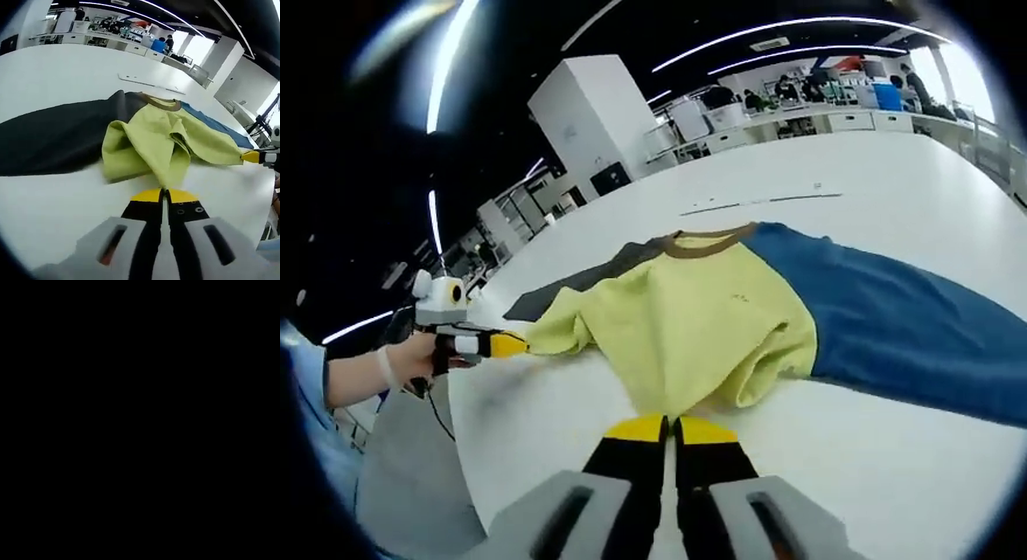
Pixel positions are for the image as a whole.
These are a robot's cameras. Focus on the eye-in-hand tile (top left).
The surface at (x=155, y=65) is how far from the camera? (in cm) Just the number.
71
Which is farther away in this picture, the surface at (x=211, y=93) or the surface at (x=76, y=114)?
surface at (x=211, y=93)
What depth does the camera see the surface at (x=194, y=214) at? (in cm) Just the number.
7
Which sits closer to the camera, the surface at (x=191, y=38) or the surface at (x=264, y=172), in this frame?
surface at (x=264, y=172)
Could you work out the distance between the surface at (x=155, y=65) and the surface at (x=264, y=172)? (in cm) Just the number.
87
